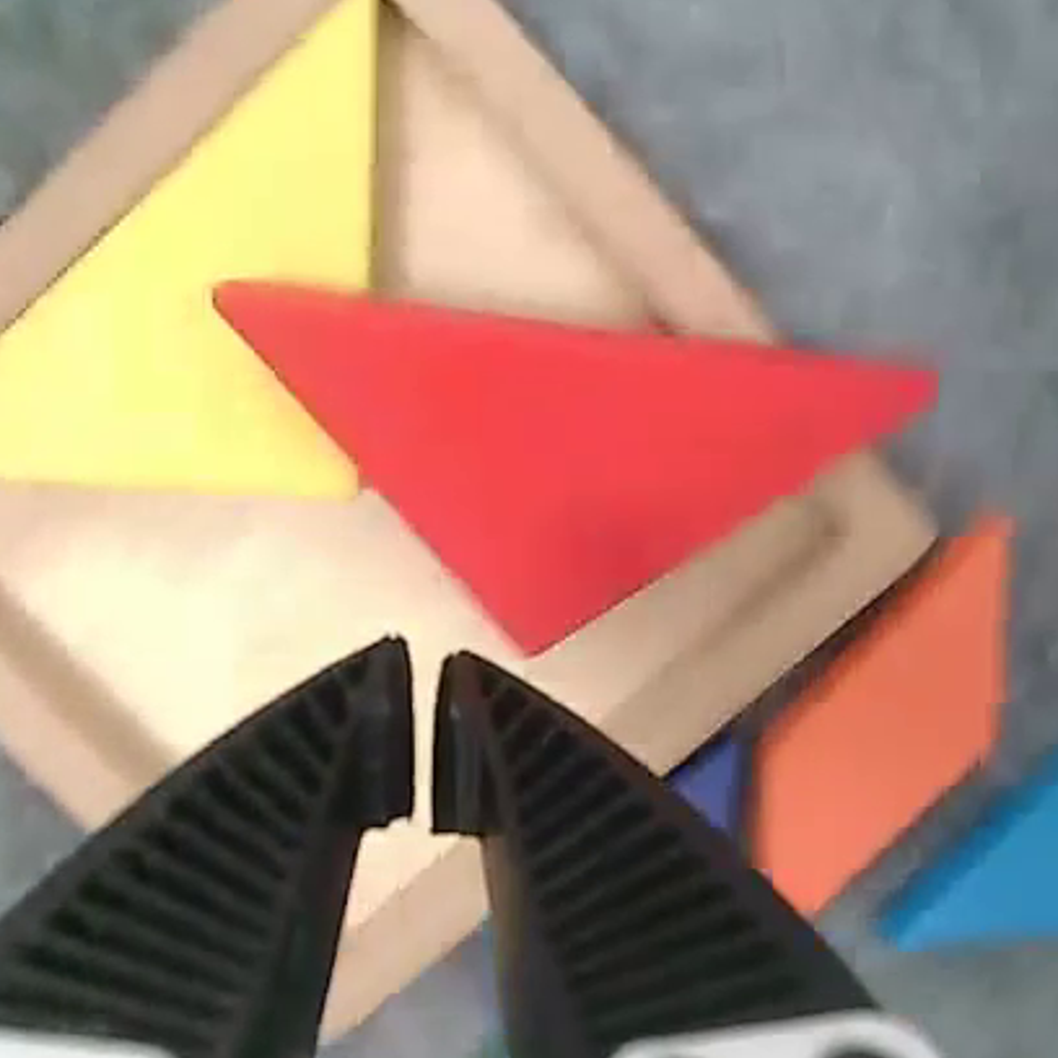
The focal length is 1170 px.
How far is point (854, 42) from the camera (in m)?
0.167
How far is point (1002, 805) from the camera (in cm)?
18.6
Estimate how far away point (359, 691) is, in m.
0.114
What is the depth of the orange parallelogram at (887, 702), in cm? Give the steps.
Physical size ≈ 2.8 cm
Edges: (835, 643), (961, 785)
Size in the image = √((961 - 835)² + (785 - 643)²) = 190 px
Depth = focal length · physical size / size in the image = 1170 · 2.8 / 190 = 17.2 cm
